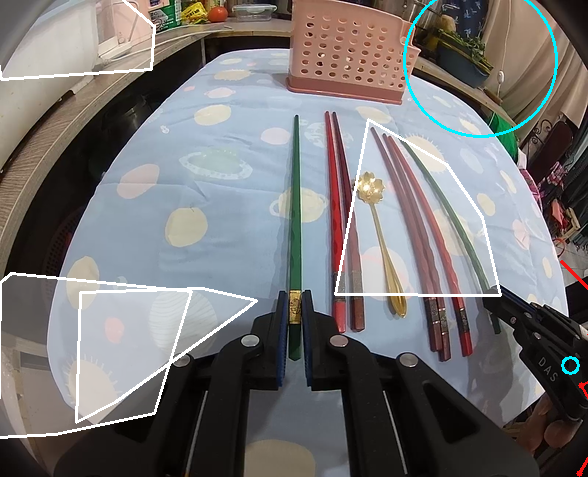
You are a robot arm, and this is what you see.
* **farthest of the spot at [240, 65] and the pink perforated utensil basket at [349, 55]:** spot at [240, 65]
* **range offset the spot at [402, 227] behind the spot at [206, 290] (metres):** 0.037
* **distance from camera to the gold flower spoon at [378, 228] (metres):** 0.168
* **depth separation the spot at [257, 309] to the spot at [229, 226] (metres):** 0.025
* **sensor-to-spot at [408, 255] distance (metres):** 0.158
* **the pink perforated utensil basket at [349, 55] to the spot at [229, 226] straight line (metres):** 0.263
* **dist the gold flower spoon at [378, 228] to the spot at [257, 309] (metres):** 0.108
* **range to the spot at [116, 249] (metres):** 0.137
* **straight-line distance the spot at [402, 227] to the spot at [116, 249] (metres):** 0.231
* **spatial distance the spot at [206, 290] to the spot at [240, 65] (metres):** 0.396
